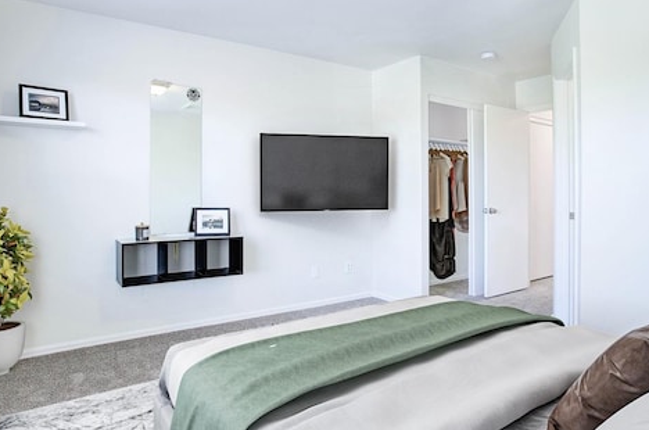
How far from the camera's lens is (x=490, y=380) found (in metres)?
1.29

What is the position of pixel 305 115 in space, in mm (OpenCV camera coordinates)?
(-180, -1004, 4332)

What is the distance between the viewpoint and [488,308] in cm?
202

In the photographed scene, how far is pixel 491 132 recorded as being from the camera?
455 centimetres

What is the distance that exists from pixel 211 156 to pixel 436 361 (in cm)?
294

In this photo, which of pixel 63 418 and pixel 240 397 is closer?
pixel 240 397

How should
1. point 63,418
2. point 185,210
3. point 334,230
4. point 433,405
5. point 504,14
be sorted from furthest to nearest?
point 334,230, point 185,210, point 504,14, point 63,418, point 433,405

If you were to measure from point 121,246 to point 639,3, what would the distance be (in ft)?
12.7

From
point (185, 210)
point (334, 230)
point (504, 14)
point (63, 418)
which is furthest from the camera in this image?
point (334, 230)

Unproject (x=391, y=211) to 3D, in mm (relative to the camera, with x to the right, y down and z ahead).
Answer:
(725, -43, 4566)

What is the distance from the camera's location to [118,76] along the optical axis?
11.3ft

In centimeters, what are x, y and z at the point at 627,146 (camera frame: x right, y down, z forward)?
(191, -43, 256)

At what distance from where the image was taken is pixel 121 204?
3.50 metres

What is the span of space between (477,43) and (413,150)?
115cm

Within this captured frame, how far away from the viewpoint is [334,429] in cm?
106

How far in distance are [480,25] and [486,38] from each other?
12.1 inches

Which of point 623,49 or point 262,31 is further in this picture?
point 262,31

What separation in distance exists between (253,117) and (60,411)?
262cm

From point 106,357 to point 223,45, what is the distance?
8.73 feet

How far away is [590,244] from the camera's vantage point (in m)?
2.78

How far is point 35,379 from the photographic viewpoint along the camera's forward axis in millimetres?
2837

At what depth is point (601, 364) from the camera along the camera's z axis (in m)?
1.04
